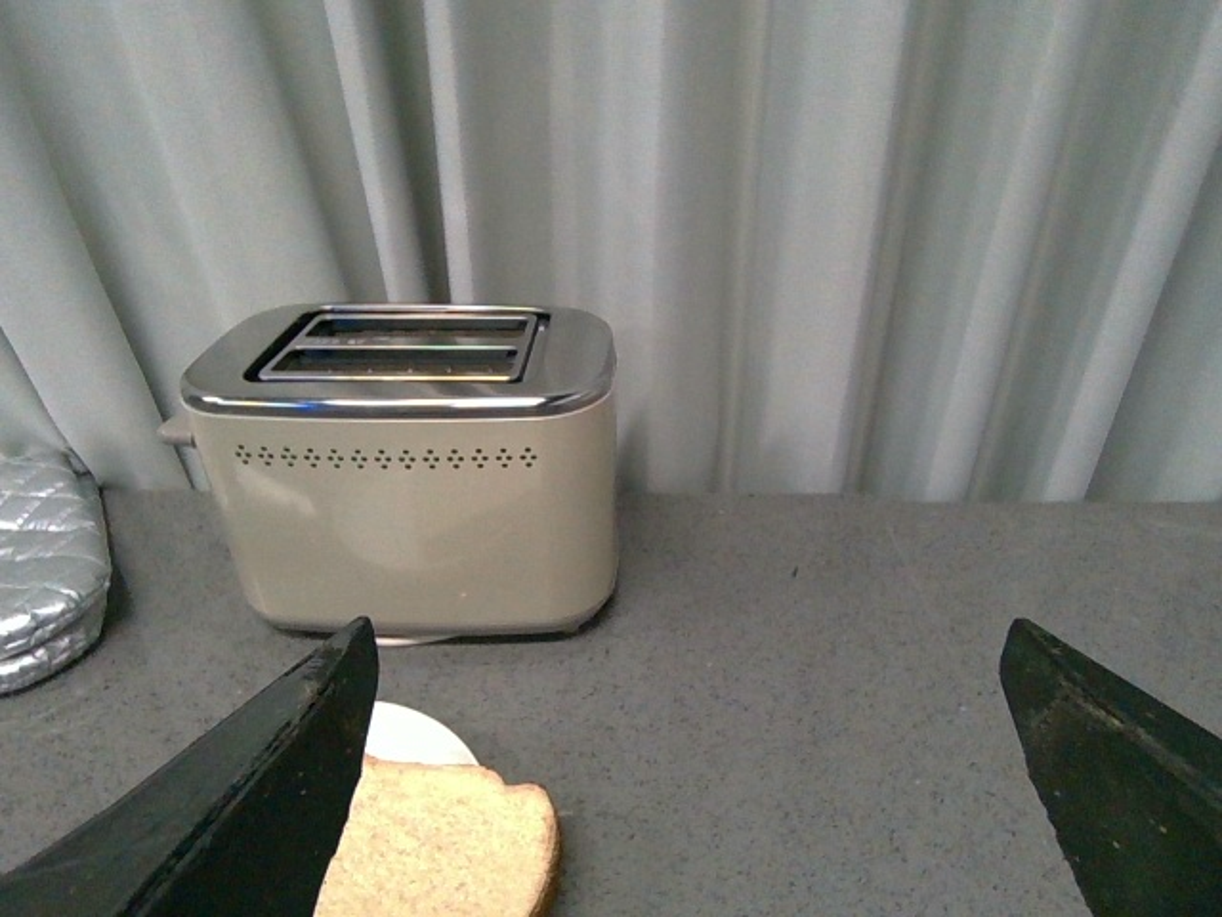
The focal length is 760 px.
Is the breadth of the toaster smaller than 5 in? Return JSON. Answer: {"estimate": false}
